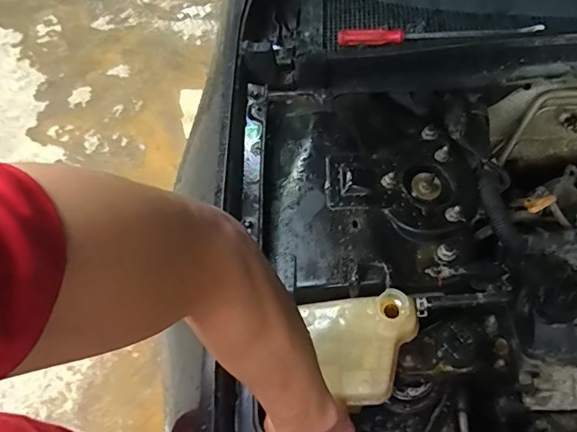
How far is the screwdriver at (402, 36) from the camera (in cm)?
71.5
